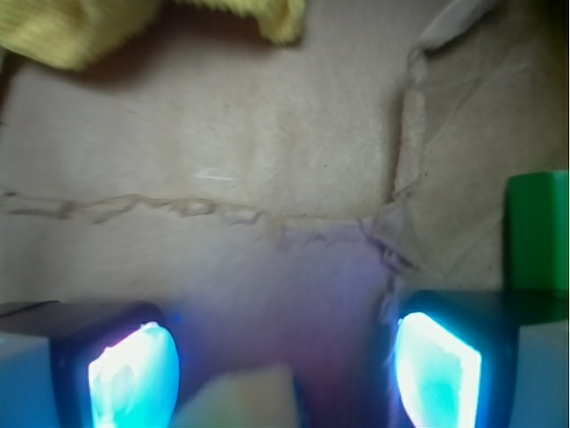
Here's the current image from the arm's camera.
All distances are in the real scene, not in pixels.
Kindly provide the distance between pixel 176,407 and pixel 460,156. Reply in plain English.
approx 9.0 centimeters

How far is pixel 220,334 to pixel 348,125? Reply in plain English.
About 5.8 centimeters.

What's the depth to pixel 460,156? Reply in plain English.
Roughly 6.5 centimeters.

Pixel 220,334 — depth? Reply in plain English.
6.9 centimeters or so.

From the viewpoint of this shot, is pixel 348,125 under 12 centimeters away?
Yes

